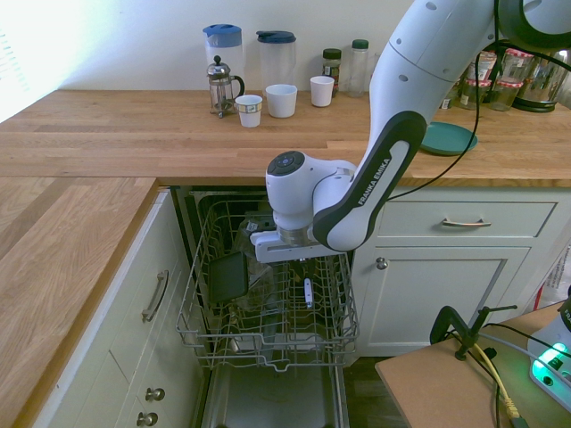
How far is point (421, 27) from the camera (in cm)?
44.5
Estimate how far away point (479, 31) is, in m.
0.435
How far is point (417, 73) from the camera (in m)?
0.467
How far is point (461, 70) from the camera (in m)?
0.473
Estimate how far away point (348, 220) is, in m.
0.555
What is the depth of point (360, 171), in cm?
52.5
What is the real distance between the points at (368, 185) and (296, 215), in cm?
17.1
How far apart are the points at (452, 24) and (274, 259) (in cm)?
52.8
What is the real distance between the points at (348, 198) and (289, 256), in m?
0.270
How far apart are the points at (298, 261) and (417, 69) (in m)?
0.467
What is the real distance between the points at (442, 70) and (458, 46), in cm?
3.1
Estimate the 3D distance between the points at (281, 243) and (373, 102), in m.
0.347
